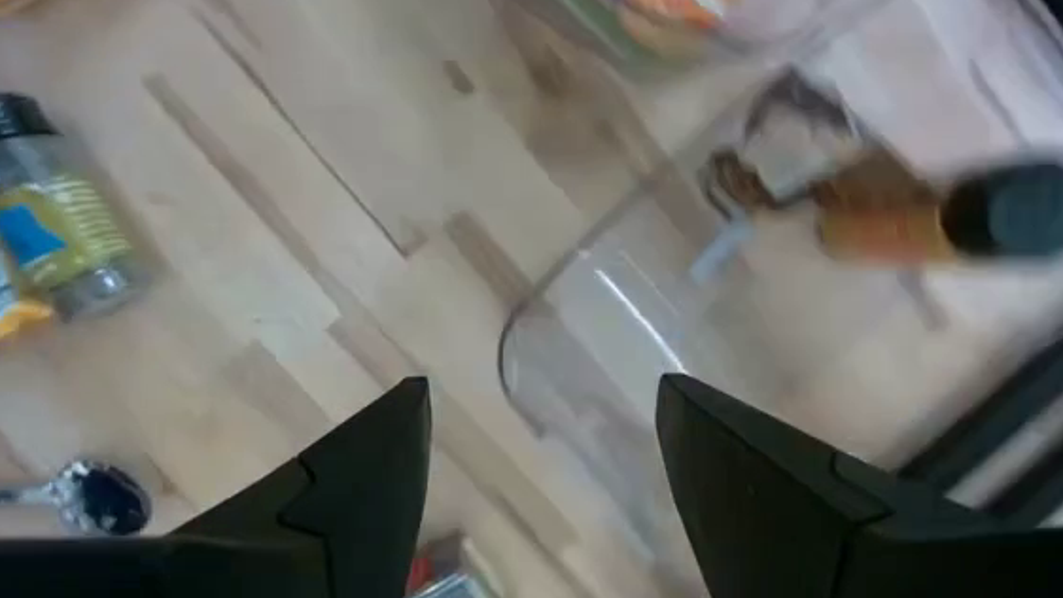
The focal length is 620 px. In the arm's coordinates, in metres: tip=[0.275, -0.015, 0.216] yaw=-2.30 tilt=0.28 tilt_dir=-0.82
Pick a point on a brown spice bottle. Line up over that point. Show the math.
Brown spice bottle: at (929, 214)
Going straight down, the gripper lands at: (509, 308)
Gap right in the picture ≈ 0.175 m
Gap up in the picture ≈ 0.045 m
Picture right, in the arm's axes = (cos(yaw), sin(yaw)) = (cos(-2.30), sin(-2.30)) = (-0.666, -0.746)
Picture up, in the arm's axes = (-sin(yaw), cos(yaw)) = (0.746, -0.666)
Move = gap right × picture right + gap up × picture up = 0.175 × (-0.666, -0.746) + 0.045 × (0.746, -0.666) = (-0.083, -0.161) m
Target = tip + move = (0.275, -0.015) + (-0.083, -0.161) = (0.192, -0.176) m
Distance to move = √((-0.083)² + (-0.161)²) = 0.181 m
Lined up before the move (within 0.02 m)? 0.181 ≥ 0.02, so no
